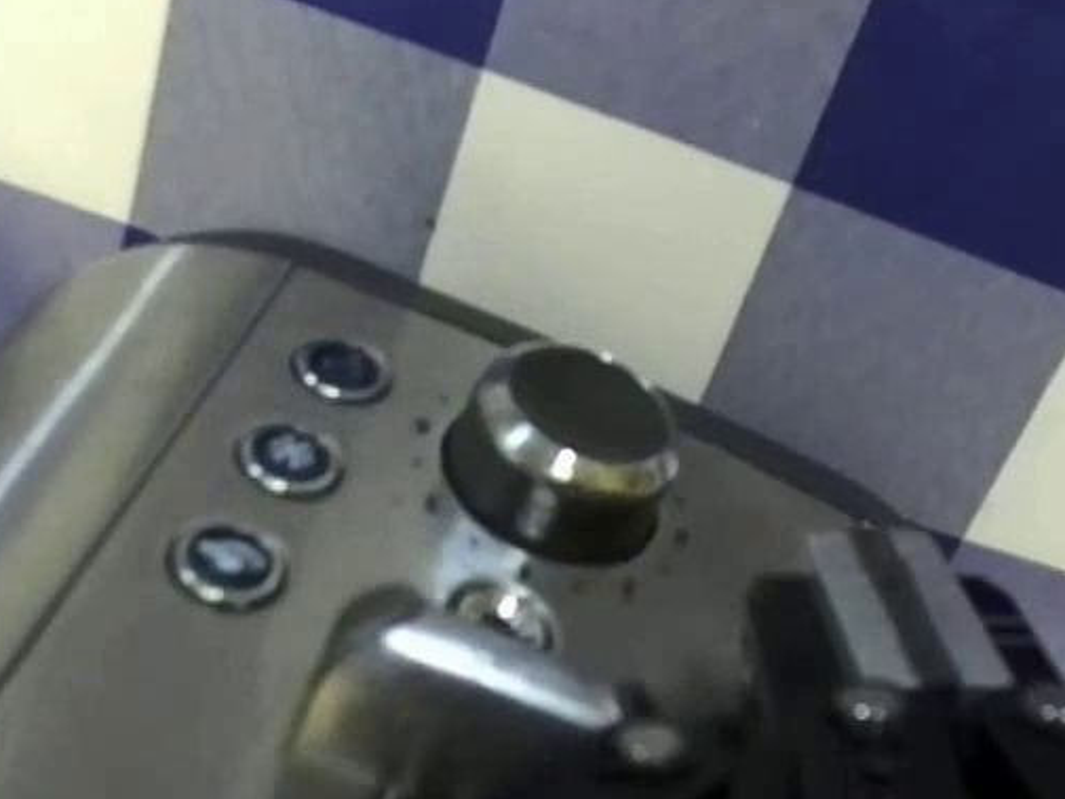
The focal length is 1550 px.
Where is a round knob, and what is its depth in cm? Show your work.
Position in the image: (564, 466)
Endpoints: (463, 415), (668, 488)
Size in the image = √((668 - 463)² + (488 - 415)²) = 218 px
True size ≈ 2.3 cm
Distance from the camera = focal length · true size / size in the image = 1550 · 2.3 / 218 = 16.4 cm
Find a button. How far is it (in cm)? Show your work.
Position in the image: (226, 561)
Endpoints: (169, 553), (284, 579)
Size in the image = √((284 - 169)² + (579 - 553)²) = 118 px
True size ≈ 1.2 cm
Distance from the camera = focal length · true size / size in the image = 1550 · 1.2 / 118 = 15.8 cm
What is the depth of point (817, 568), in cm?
15.9
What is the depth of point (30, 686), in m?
0.137
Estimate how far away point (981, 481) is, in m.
0.230
